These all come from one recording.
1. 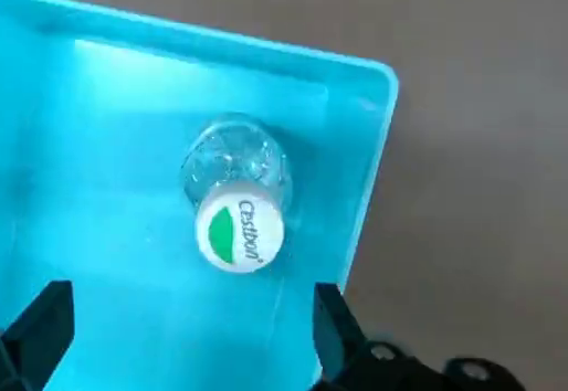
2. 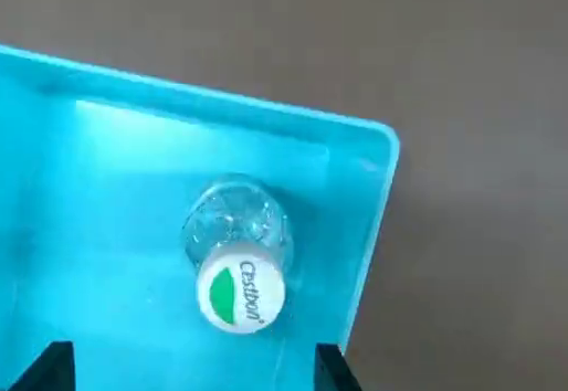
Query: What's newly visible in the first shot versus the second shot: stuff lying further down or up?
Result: down
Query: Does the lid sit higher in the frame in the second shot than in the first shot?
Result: no
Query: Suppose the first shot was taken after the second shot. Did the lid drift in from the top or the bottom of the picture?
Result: the bottom
